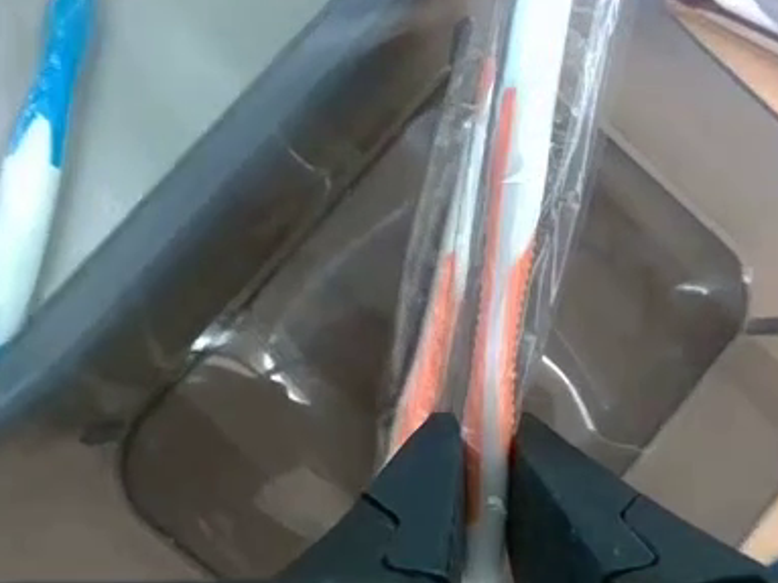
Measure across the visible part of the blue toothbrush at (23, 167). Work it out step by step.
True span ~ 1.5 cm
Opposite edges: (2, 163), (60, 175)
Span in the image = sqrt((60 - 2)**2 + (175 - 163)**2) = 59 px
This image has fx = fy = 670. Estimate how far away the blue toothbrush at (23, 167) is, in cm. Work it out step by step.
Distance from the camera = focal length * true span / span in the image = 670 * 1.5 / 59 = 17.0 cm
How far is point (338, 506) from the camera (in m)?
0.192
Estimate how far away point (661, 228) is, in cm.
20.5
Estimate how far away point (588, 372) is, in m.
0.201
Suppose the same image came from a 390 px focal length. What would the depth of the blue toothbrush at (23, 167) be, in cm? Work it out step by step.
Distance from the camera = focal length * true span / span in the image = 390 * 1.5 / 59 = 9.9 cm
